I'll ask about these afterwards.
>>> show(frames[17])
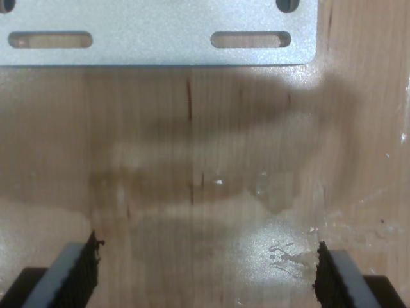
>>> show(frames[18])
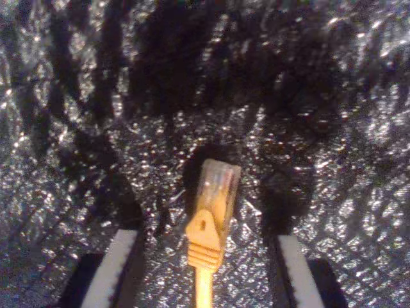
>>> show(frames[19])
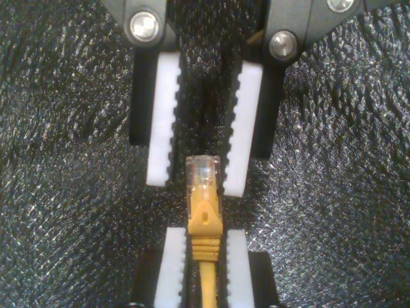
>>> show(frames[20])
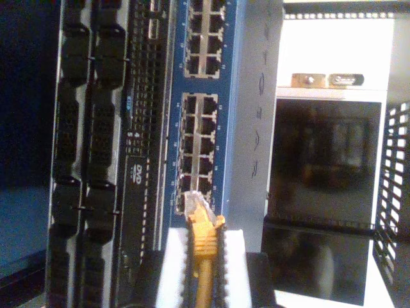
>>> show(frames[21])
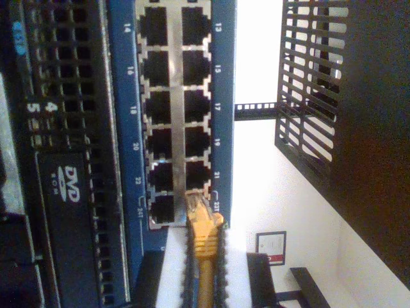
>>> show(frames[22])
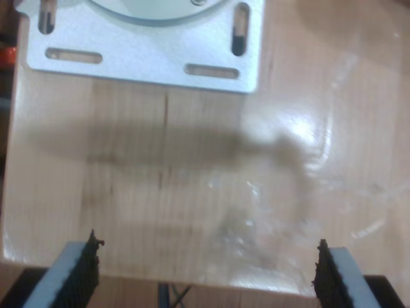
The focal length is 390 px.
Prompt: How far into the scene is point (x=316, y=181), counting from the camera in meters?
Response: 0.226

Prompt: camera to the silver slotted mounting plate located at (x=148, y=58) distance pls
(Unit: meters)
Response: 0.215

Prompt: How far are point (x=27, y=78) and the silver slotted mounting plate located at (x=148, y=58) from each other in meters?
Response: 0.068

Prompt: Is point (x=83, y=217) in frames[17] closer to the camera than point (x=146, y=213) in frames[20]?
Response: yep

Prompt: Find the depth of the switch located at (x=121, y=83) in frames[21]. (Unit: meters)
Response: 0.137

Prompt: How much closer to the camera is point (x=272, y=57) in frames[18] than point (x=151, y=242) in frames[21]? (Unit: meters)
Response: 0.047

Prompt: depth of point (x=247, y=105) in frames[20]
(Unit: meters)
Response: 0.320

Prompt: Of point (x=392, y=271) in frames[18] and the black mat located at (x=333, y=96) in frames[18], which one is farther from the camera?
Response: point (x=392, y=271) in frames[18]

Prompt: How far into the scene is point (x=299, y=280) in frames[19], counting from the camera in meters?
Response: 0.371

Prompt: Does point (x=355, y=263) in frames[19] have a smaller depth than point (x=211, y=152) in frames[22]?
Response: nope

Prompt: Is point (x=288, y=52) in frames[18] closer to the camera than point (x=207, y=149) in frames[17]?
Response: yep

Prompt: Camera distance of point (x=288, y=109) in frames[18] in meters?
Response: 0.125

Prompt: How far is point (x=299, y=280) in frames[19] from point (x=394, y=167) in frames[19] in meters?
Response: 0.141

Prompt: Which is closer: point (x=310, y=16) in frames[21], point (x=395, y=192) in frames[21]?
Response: point (x=395, y=192) in frames[21]

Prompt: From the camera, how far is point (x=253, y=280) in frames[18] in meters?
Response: 0.166

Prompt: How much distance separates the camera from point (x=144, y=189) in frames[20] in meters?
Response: 0.275

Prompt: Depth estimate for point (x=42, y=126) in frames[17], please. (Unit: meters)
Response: 0.156

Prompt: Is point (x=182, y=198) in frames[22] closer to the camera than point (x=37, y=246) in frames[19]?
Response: yep

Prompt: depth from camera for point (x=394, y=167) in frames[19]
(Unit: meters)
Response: 0.376

